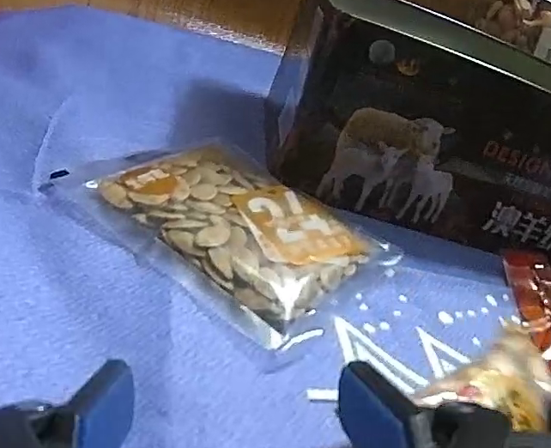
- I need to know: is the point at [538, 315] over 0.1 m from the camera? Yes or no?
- yes
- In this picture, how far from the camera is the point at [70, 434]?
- The camera is 0.098 m from the point at [70, 434].
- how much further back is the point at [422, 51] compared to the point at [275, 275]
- The point at [422, 51] is farther by 0.042 m.
